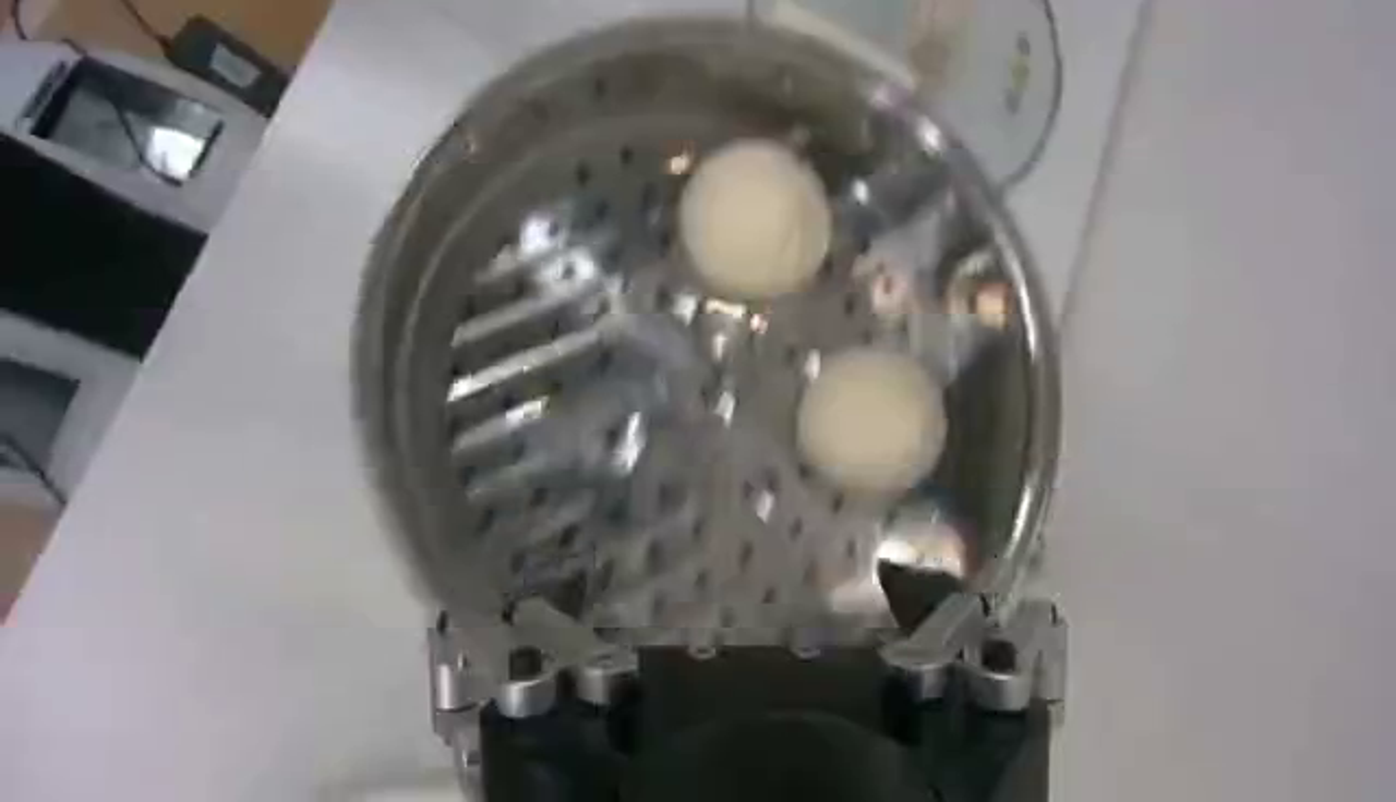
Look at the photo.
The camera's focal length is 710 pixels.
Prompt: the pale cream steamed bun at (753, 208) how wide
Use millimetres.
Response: 73 millimetres

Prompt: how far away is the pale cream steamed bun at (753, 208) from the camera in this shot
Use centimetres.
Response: 32.7 centimetres

